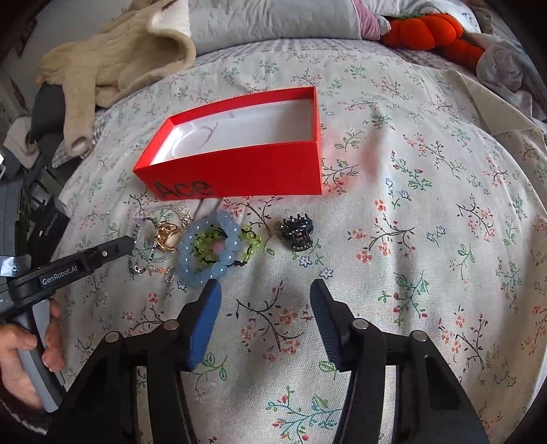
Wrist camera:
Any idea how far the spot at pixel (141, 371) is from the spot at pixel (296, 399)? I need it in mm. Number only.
125

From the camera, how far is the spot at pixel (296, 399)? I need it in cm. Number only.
9.6

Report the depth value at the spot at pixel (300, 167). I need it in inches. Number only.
5.8

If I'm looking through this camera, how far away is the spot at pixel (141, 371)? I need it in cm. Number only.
12.1

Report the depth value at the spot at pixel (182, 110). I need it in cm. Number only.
37.0

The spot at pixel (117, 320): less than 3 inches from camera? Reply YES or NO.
NO

